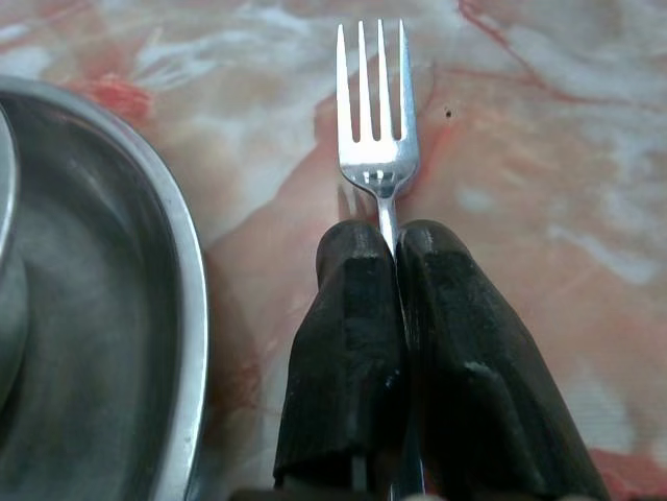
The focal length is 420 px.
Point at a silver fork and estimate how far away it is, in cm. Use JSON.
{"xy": [380, 166], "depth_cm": 12.7}
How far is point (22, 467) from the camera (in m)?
0.09
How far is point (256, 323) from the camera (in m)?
0.11
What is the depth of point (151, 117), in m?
0.16
